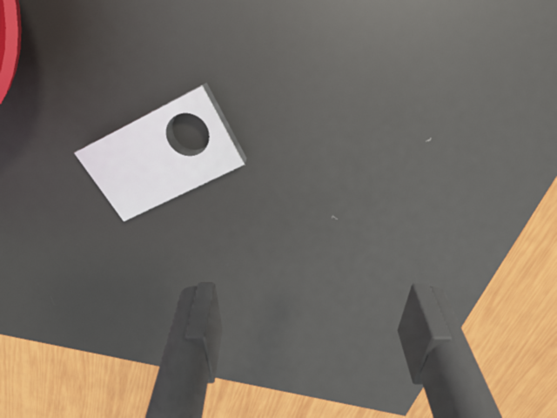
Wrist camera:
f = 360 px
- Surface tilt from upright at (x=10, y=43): 90 deg
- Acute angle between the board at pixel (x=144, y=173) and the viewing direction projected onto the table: 65 deg
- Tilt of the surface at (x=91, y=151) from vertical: 90 deg
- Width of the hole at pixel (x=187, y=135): 2.5 cm
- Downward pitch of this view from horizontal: 66 deg
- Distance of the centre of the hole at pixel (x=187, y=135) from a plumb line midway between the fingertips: 7.1 cm
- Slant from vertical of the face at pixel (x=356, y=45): 90 deg
